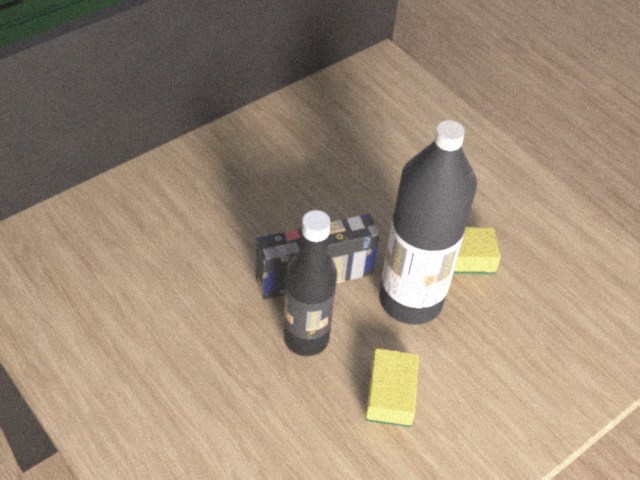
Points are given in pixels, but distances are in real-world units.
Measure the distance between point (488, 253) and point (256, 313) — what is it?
1.063 feet

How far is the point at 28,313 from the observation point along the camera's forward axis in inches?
45.94

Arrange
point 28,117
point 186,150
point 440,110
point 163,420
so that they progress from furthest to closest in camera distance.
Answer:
point 440,110, point 186,150, point 28,117, point 163,420

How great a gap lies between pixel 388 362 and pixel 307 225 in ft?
0.76

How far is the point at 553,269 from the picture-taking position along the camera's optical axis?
1264 millimetres

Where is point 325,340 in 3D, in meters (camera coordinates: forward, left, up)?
(1.142, -0.007, -0.127)

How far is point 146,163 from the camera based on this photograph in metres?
1.35

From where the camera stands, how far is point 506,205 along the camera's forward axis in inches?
52.58

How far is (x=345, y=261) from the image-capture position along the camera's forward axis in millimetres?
1194

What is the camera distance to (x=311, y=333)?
1110 millimetres

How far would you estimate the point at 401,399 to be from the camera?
108.1 cm

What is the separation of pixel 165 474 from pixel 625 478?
3.652 ft

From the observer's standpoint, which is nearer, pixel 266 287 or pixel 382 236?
pixel 266 287

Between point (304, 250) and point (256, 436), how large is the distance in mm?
238

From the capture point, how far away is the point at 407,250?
3.557ft

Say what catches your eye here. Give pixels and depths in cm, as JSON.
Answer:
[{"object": "bottle", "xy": [427, 228], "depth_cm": 104.1}]

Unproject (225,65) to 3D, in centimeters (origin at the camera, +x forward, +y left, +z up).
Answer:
(134.6, 14.1, 25.9)

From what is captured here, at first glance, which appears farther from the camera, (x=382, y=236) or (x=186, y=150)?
(x=186, y=150)
